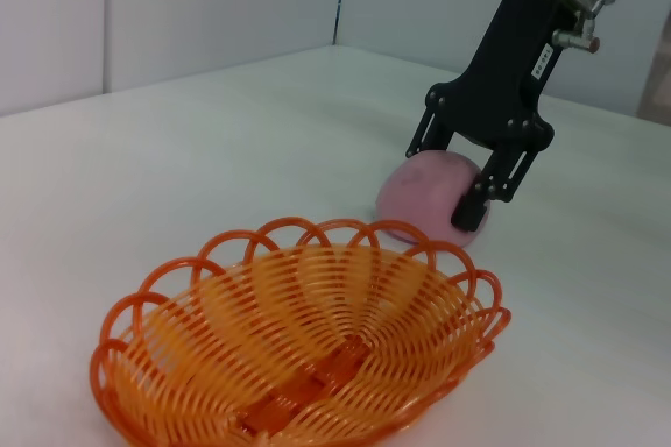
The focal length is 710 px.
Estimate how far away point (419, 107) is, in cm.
69.1
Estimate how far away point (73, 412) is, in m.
0.254
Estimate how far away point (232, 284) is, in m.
0.291
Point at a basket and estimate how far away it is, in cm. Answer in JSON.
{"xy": [315, 342], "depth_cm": 29.4}
